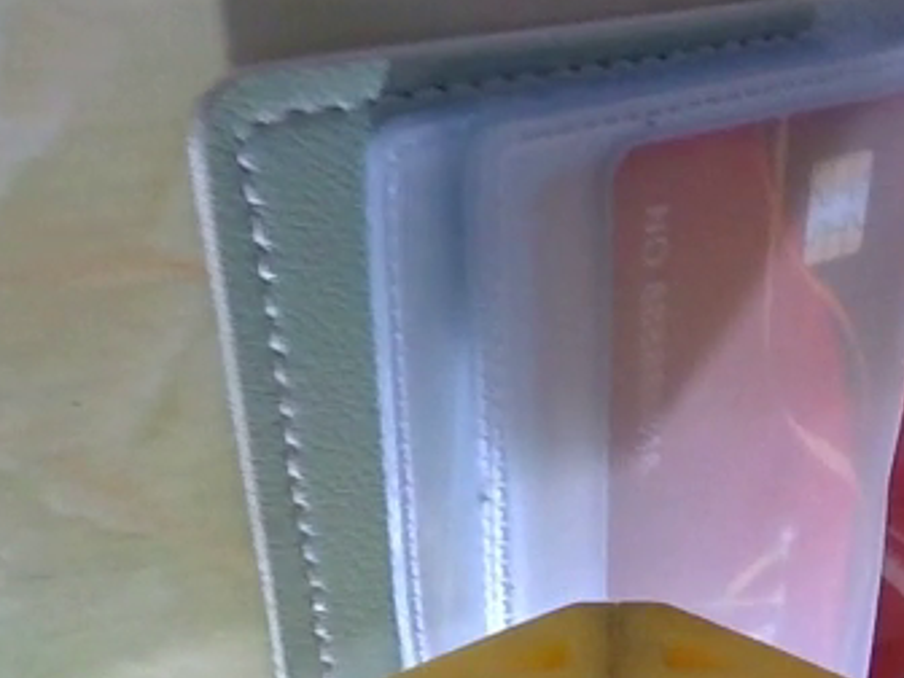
the card holder near (421, 203) fingertip range (cm)	4
